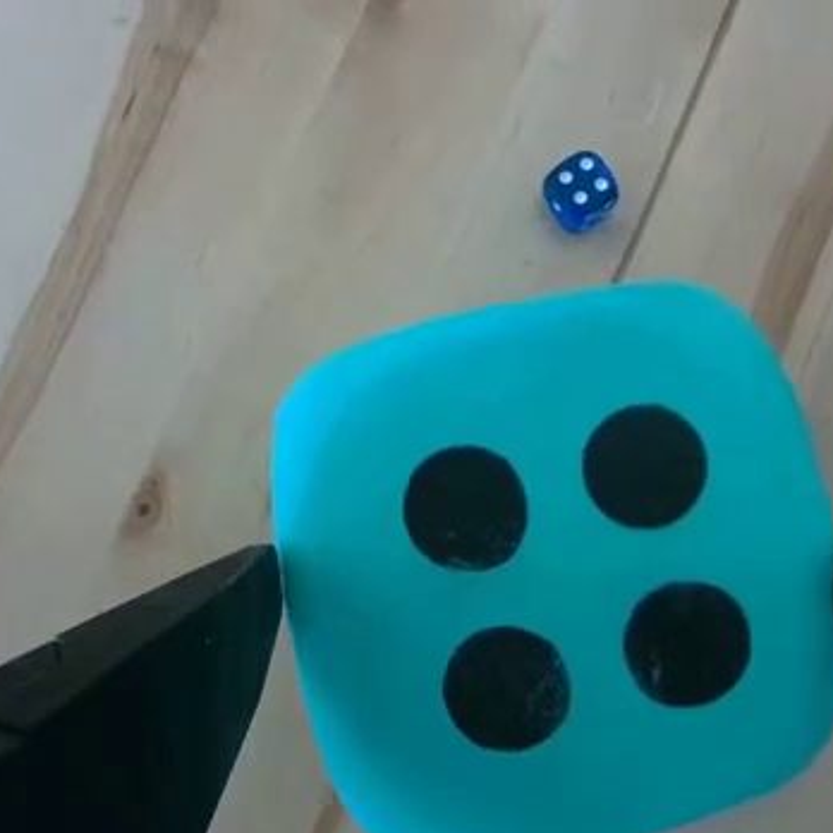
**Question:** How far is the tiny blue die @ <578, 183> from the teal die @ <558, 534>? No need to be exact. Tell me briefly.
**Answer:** Best guess: 100mm.

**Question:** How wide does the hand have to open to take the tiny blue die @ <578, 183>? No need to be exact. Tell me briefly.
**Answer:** 17mm or so.

